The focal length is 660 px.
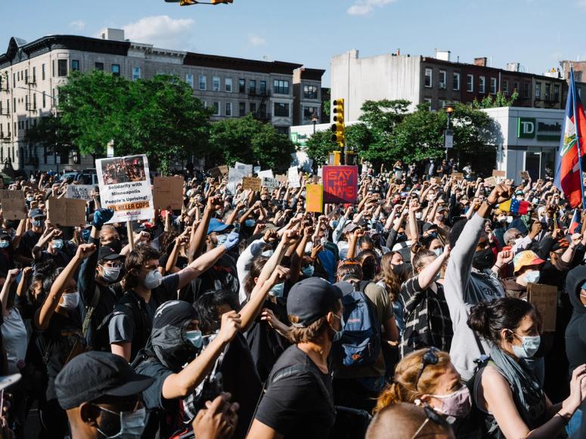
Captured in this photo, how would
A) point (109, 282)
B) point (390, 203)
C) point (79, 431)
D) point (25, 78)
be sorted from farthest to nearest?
point (25, 78) → point (390, 203) → point (109, 282) → point (79, 431)

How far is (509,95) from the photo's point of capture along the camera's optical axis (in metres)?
67.7

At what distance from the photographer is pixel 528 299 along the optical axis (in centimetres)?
529

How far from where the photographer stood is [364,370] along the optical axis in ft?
16.4

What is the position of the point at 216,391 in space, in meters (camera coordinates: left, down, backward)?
(0.41, 0.92, -3.54)

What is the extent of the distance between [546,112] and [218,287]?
47.9 m

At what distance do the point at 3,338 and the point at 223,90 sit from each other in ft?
236

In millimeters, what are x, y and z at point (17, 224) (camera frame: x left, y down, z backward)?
(5066, 97, -12195)

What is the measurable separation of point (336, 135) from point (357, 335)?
13.6 m

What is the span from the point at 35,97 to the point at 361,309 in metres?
72.4

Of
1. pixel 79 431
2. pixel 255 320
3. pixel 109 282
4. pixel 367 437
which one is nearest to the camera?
pixel 367 437

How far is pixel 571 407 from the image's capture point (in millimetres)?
3326

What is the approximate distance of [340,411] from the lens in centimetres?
363

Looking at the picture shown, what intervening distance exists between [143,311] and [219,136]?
179 ft

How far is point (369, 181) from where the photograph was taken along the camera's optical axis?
20438 mm

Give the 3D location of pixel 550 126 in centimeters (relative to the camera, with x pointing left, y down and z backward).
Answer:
(-1929, -698, -4972)

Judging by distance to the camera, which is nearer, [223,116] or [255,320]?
[255,320]

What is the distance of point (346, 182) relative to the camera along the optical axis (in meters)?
12.6

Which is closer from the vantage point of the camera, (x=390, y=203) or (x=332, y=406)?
(x=332, y=406)

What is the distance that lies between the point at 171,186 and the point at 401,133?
131 feet

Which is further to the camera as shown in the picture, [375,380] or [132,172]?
[132,172]

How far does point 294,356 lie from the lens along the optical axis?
325 centimetres

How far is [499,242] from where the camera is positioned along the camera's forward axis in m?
11.1
